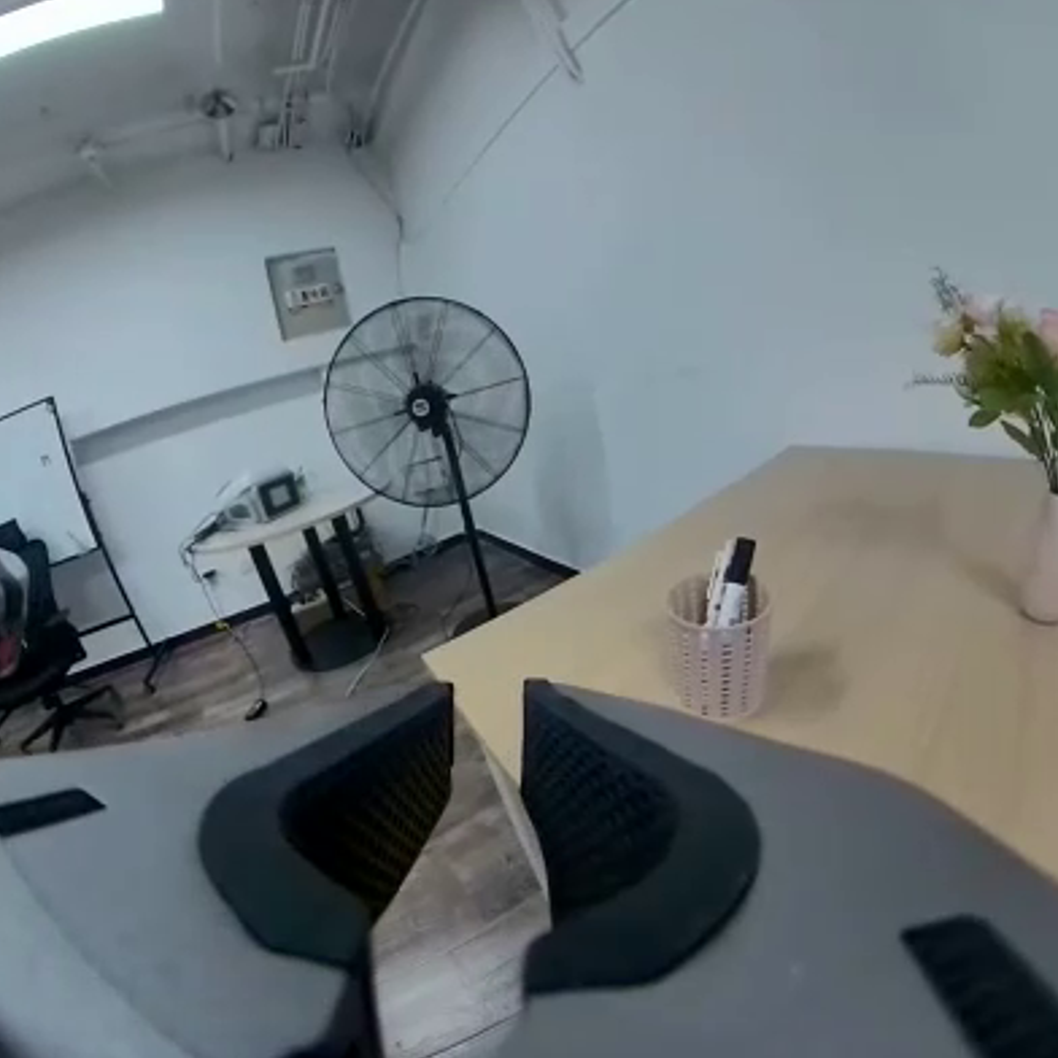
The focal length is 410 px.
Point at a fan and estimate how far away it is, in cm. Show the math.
Position in the image: (427, 400)
Endpoints: (386, 496), (530, 399)
Size in the image = √((530 − 386)² + (496 − 399)²) = 174 px
Real size ≈ 67.1 cm
Depth = focal length × real size / size in the image = 410 × 67.1 / 174 = 158.1 cm
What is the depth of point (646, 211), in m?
1.06
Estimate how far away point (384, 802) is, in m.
0.07
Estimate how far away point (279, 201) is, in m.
2.26
